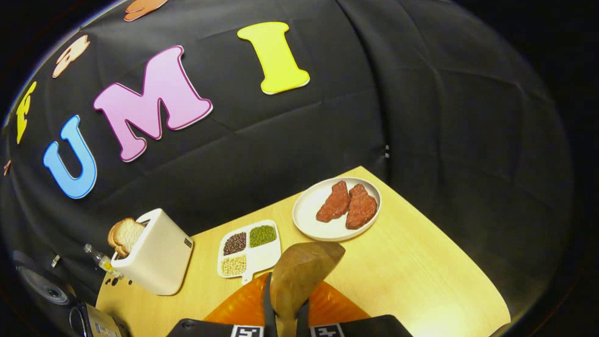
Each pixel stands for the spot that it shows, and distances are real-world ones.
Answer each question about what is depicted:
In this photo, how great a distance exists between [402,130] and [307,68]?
1.452 ft

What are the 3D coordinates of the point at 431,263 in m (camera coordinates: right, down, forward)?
(0.226, 0.168, 0.233)

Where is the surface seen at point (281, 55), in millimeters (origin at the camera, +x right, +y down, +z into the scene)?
(-48, -413, 528)

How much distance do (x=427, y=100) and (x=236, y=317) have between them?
771 millimetres

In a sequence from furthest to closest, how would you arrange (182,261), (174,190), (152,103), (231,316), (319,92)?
1. (319,92)
2. (174,190)
3. (152,103)
4. (182,261)
5. (231,316)

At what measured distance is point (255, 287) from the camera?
100 millimetres

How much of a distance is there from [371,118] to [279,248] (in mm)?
632

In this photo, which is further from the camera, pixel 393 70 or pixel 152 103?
pixel 393 70

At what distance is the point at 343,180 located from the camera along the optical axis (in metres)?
0.491

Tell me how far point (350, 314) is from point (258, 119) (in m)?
0.581

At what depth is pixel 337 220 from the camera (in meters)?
0.397

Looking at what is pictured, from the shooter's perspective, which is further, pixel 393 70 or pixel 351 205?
pixel 393 70

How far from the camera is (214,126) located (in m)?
0.529

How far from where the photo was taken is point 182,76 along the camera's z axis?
439 mm

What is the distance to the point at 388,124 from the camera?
73.0 centimetres

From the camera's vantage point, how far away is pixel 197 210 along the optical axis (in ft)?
1.914

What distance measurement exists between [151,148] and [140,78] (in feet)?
0.879

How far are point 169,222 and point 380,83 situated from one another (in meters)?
0.880

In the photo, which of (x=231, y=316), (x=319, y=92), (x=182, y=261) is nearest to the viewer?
(x=231, y=316)

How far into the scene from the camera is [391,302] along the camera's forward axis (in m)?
0.201

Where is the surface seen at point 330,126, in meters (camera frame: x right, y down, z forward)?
(0.109, -0.168, 0.665)

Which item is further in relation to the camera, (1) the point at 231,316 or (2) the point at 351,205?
(2) the point at 351,205

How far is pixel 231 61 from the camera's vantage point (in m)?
0.483
